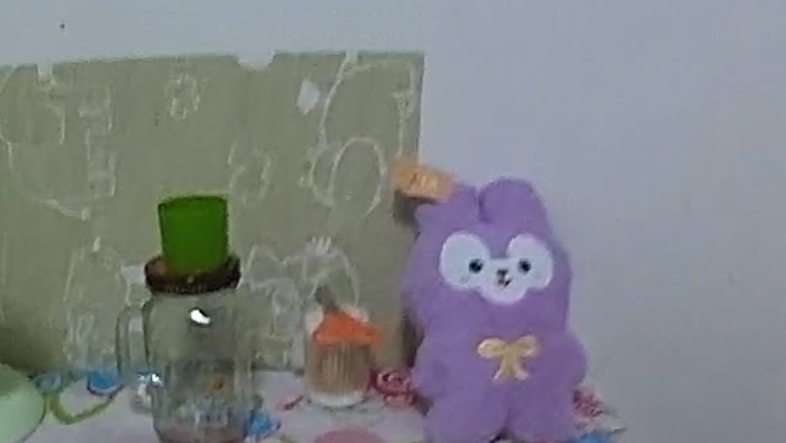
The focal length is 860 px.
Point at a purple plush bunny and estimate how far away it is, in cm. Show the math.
Location: (487, 271)
Opposite edges: (413, 324), (567, 307)
Apparent span = sqrt((567 - 413)**2 + (324 - 307)**2) = 155 px
Real span ~ 12.3 cm
Distance from the camera = focal length * real span / apparent span = 860 * 12.3 / 155 = 68.2 cm
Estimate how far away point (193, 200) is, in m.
0.625
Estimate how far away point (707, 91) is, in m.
0.686
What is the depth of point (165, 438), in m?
0.667
